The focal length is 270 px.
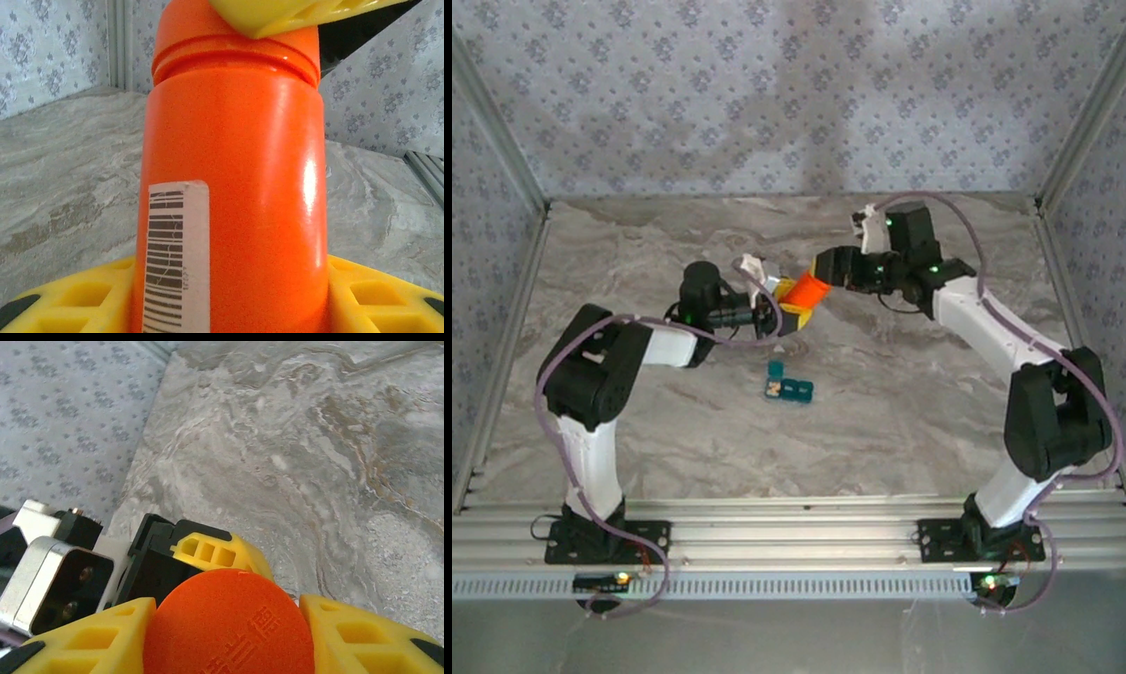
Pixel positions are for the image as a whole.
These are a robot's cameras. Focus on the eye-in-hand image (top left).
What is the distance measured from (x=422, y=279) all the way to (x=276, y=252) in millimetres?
337

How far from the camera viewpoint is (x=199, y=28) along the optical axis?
6.3 cm

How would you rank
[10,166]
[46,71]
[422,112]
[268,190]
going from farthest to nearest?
[422,112], [46,71], [10,166], [268,190]

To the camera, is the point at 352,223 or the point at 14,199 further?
the point at 352,223

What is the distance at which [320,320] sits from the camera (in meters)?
0.062

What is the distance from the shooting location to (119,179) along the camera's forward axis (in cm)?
35.2

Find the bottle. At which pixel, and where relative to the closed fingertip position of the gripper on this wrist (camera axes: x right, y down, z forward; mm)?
(235, 208), offset (1, -27, -38)

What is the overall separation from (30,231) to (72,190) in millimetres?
68

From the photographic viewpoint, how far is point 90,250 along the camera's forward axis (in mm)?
255

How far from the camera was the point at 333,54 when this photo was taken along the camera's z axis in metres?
0.134

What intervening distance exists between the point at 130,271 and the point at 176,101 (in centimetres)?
4.8

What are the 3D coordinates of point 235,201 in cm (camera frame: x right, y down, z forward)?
(0.2, 0.7, 5.5)

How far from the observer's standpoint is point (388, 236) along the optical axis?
13.81 inches

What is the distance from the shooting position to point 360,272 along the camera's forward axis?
0.256ft

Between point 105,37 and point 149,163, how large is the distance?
69.2 centimetres

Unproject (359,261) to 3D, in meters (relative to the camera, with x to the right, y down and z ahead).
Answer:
(0.152, 0.107, 0.305)

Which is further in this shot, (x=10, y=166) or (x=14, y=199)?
(x=10, y=166)

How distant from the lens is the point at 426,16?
51.9 centimetres
